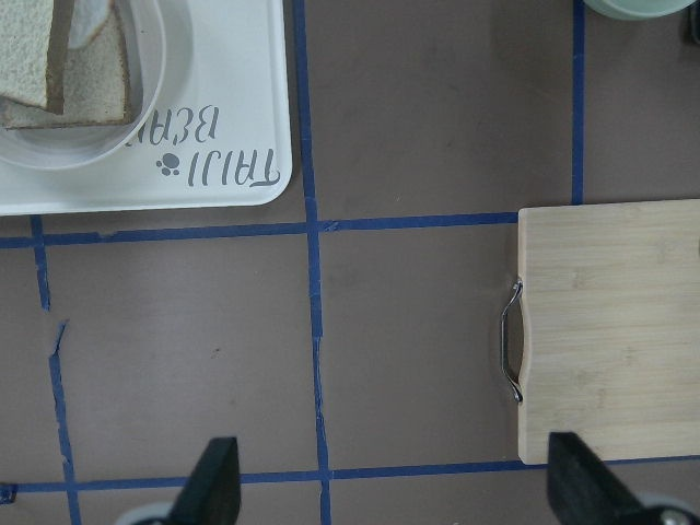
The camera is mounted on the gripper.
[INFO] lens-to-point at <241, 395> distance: 48 cm.
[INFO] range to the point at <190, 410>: 48 cm.
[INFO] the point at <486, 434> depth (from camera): 48 cm.
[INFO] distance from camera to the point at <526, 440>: 47 cm.
